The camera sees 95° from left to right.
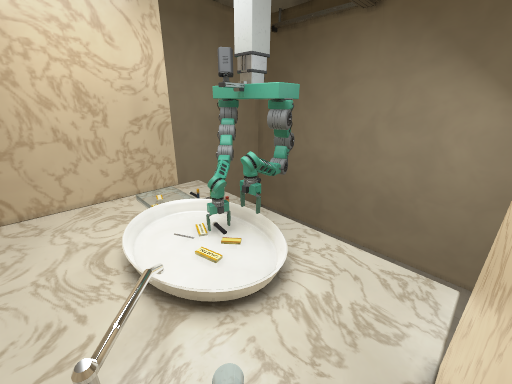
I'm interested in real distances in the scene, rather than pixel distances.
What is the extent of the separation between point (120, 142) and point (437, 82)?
2.534m

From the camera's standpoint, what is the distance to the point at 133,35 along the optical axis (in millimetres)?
1541

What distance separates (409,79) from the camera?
6.852 ft

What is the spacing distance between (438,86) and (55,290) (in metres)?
2.804

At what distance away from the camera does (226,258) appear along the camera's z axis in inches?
42.36

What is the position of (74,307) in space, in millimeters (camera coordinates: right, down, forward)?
(-633, 403, 825)

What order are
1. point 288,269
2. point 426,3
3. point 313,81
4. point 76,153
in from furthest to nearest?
point 313,81 > point 426,3 > point 76,153 > point 288,269

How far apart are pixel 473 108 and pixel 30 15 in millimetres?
2932

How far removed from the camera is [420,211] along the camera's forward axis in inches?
89.56

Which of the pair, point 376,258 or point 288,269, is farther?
point 376,258

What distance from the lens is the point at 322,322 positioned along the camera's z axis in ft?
2.564

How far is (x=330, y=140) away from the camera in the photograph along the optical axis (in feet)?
9.062

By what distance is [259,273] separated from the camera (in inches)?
38.77

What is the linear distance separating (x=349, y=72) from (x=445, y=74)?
821mm

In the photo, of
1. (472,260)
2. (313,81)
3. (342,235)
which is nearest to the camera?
(472,260)

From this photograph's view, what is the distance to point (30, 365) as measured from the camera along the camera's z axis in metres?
0.644

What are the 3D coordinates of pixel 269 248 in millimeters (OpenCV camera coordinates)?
(66, 276, 1153)

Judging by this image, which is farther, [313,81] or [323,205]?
[323,205]

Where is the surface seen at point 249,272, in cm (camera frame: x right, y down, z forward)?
(-2.7, 33.7, 99.0)

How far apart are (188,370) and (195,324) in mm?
141

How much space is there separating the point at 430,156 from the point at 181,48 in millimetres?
2645

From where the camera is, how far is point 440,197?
2134 mm

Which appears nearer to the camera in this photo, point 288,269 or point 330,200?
point 288,269
